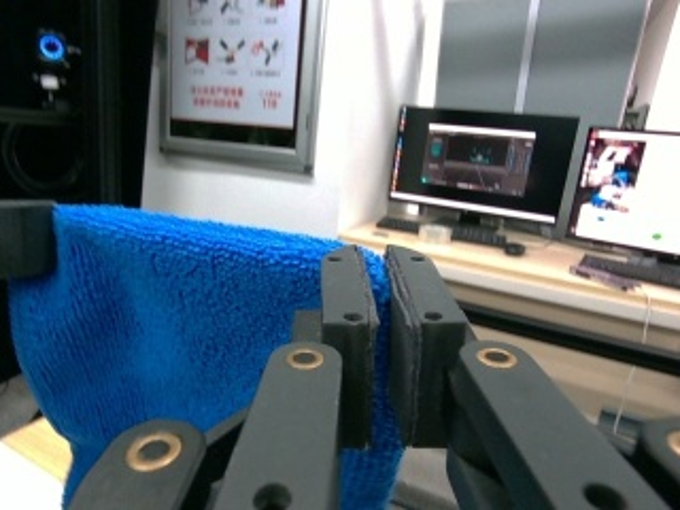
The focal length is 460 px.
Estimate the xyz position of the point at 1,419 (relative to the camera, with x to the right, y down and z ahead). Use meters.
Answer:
(-1.117, 0.543, 1.487)

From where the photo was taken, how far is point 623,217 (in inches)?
56.29

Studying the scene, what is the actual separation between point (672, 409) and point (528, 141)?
883 mm

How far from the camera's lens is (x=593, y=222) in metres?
1.477

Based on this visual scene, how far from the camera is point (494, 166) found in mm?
1615

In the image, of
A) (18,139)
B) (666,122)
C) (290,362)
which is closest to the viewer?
(290,362)

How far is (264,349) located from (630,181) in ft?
5.182

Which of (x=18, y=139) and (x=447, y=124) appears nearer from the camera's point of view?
(x=18, y=139)

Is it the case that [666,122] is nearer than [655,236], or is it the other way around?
[655,236]

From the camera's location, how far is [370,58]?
143.1 centimetres

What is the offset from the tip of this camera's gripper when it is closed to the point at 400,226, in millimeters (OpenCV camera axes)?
(203, -106, 1498)

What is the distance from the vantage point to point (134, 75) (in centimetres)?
135.2

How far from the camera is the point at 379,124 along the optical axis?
1598 millimetres

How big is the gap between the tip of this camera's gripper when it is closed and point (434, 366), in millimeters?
37

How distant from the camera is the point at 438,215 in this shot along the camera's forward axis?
5.997ft

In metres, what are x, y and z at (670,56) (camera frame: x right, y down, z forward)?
(1.731, -1.043, 2.435)

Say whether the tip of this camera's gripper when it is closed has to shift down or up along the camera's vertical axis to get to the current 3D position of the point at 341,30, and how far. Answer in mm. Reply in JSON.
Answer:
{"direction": "up", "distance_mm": 647}

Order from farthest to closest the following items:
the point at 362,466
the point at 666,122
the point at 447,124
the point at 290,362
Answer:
the point at 666,122
the point at 447,124
the point at 362,466
the point at 290,362

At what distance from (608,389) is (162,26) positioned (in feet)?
5.810

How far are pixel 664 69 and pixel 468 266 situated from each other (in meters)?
2.059

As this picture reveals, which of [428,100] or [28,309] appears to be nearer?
[28,309]

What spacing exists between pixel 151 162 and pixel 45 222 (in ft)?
5.572

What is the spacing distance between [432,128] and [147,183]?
1085 mm

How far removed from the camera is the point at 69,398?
0.564 feet

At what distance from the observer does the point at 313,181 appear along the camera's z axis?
1.438m

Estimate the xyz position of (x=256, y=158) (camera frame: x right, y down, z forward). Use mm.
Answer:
(-273, -314, 1494)

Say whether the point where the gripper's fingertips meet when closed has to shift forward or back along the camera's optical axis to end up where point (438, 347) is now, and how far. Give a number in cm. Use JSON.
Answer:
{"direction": "back", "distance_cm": 3.6}
